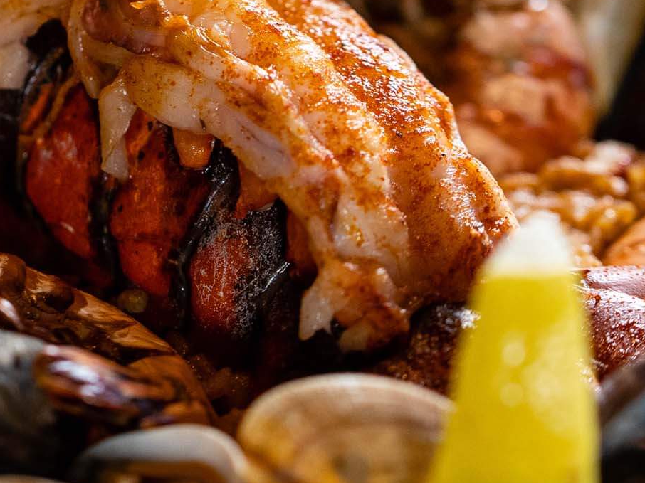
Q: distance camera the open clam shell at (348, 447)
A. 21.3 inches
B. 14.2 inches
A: B
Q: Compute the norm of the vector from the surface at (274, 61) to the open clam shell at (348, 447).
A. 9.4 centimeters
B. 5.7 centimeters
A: A
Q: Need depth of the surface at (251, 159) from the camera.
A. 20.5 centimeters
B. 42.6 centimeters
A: B
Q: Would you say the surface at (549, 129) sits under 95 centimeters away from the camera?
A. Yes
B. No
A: A
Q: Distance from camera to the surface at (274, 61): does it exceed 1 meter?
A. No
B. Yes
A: A
